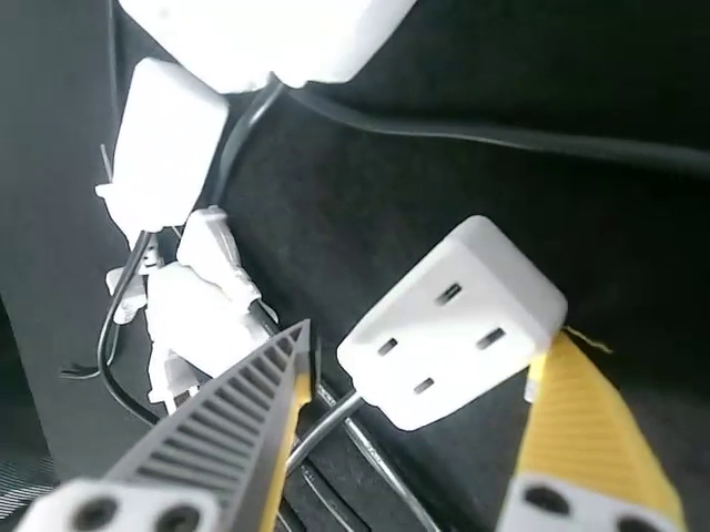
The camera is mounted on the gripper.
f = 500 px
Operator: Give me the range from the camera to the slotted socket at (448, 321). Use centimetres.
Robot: 10.9 cm
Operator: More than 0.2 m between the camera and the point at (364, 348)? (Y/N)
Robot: N
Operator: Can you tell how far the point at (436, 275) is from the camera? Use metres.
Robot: 0.108 m
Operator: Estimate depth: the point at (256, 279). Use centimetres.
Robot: 19.0 cm
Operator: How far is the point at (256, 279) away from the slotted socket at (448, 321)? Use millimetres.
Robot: 98 mm
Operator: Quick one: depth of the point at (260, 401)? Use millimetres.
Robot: 98 mm
